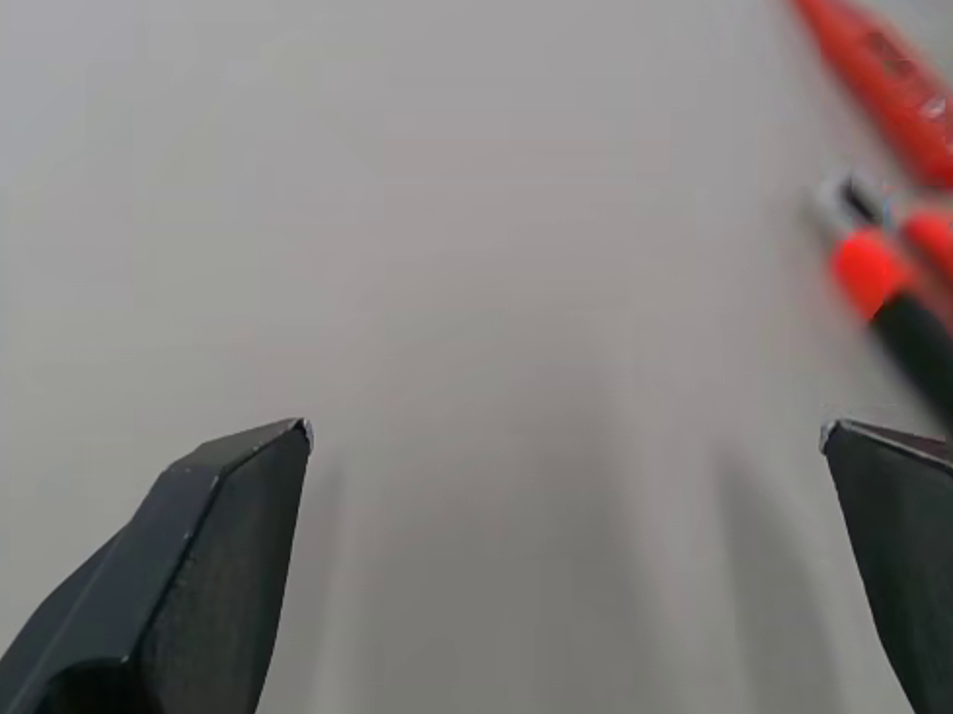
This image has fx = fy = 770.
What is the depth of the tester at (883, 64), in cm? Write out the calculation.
True span ~ 1.9 cm
Edges: (854, 94), (905, 44)
Span in the image = sqrt((905 - 854)**2 + (94 - 44)**2) = 71 px
Depth = focal length * true span / span in the image = 770 * 1.9 / 71 = 20.6 cm
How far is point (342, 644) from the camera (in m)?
0.121
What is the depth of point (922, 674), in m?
0.079
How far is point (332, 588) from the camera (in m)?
0.125
